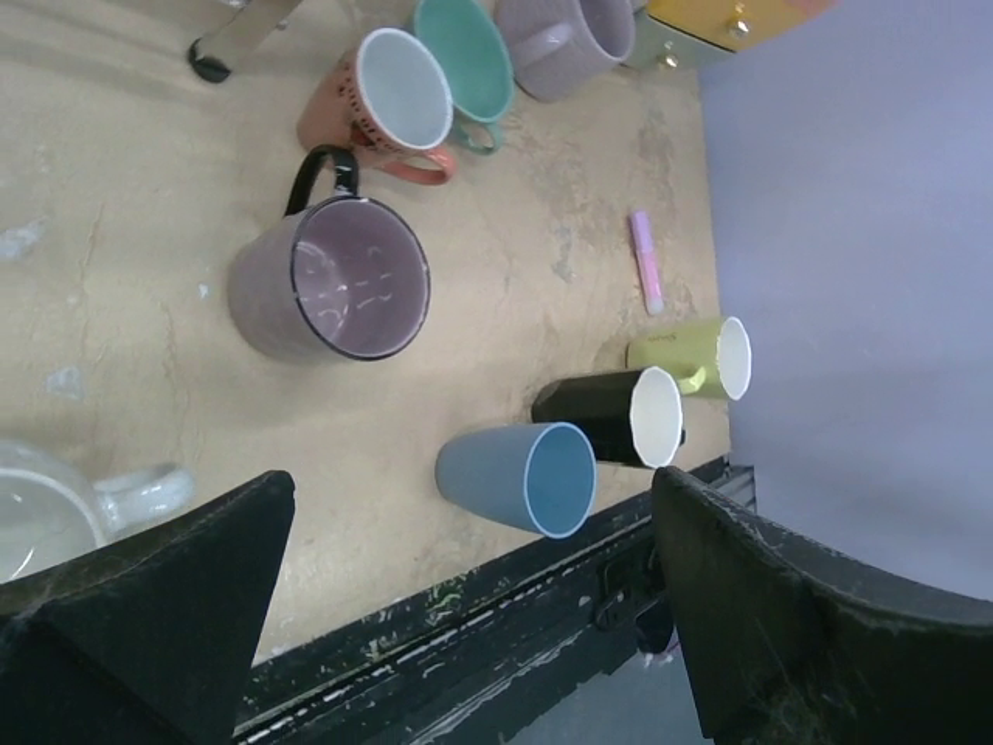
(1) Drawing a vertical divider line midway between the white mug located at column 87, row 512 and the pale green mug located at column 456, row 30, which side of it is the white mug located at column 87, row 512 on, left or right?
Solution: Left
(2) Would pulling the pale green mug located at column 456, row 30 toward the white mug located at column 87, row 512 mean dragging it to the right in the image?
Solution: No
